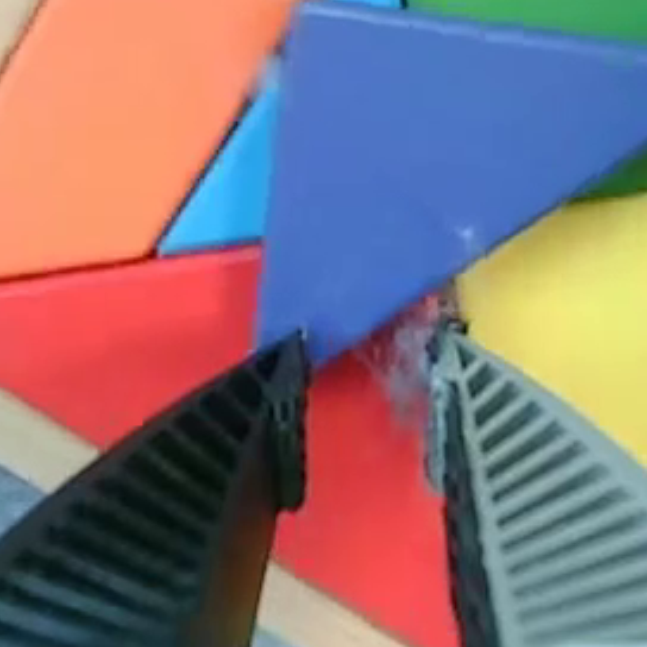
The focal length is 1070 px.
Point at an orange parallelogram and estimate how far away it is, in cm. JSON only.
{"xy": [122, 127], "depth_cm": 12.4}
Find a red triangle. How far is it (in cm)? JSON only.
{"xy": [160, 367], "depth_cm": 13.2}
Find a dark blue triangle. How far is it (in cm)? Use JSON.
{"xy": [443, 136], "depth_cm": 11.3}
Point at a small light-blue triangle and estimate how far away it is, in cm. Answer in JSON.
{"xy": [234, 181], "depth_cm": 12.5}
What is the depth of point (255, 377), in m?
0.114
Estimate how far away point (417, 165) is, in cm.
11.4
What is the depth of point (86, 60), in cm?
12.2
